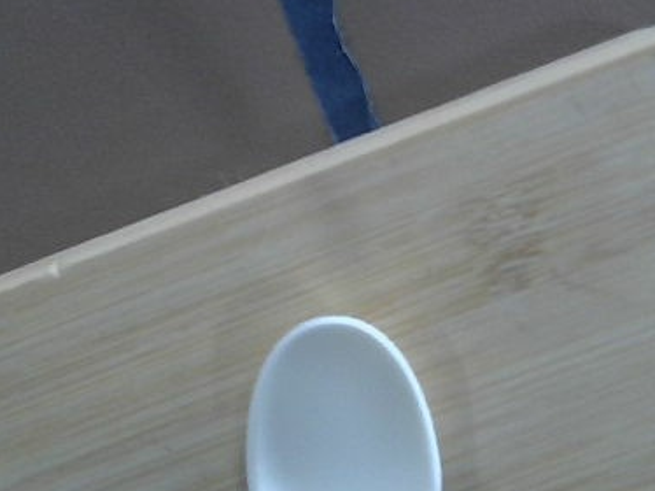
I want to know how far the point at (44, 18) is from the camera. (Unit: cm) 15.1 centimetres
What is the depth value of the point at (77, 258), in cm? 14.5 centimetres
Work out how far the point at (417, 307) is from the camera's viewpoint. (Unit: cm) 14.8 centimetres
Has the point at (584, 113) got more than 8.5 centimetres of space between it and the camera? Yes
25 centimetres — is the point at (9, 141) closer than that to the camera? Yes
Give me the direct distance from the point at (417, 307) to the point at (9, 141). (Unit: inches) 3.3 inches
